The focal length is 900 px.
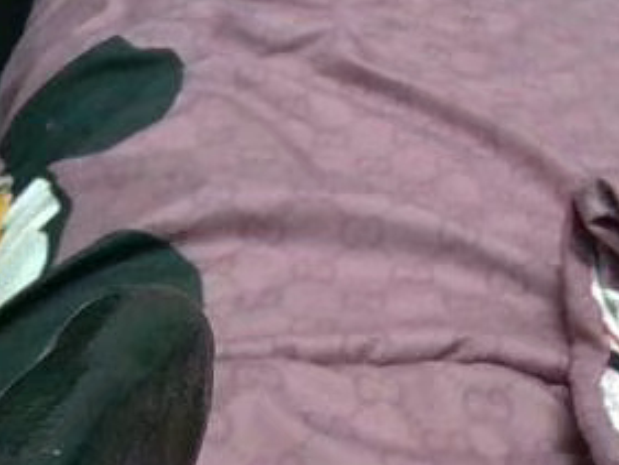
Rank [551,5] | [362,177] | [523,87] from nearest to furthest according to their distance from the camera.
[362,177] < [523,87] < [551,5]

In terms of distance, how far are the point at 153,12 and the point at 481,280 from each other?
260mm

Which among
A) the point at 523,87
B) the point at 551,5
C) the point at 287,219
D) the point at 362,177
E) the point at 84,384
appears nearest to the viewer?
the point at 84,384

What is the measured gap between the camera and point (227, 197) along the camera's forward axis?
0.332m

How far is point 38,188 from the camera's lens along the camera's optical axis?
15.52 inches

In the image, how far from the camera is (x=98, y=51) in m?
0.453

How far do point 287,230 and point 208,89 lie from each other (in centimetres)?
11.7

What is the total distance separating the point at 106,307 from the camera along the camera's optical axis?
0.094 m

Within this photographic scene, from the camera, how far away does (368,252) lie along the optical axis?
327mm

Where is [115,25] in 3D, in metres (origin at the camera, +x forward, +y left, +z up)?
(0.484, 0.097, 0.105)

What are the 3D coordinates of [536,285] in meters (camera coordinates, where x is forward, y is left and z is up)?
(0.318, -0.083, -0.019)

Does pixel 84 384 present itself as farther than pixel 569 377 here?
No

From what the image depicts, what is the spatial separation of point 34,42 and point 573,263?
34.8 cm

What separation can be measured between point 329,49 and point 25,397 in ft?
1.305

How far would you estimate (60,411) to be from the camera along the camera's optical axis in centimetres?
7.2

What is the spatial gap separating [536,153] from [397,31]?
0.456 feet

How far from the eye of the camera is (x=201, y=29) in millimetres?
462

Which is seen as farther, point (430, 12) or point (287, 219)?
point (430, 12)

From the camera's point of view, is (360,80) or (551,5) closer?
(360,80)

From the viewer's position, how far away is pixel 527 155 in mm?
400

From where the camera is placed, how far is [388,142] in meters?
0.406

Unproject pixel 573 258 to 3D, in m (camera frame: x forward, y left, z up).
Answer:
(0.311, -0.095, -0.009)

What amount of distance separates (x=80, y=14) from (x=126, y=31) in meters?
0.052
